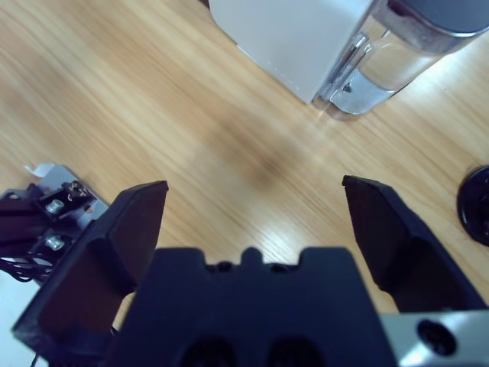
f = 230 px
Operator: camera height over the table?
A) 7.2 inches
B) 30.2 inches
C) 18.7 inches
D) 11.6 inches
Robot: D
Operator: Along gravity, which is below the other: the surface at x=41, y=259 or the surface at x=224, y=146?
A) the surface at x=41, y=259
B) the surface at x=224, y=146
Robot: B
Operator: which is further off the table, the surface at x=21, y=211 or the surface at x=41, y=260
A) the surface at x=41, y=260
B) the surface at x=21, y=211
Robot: B
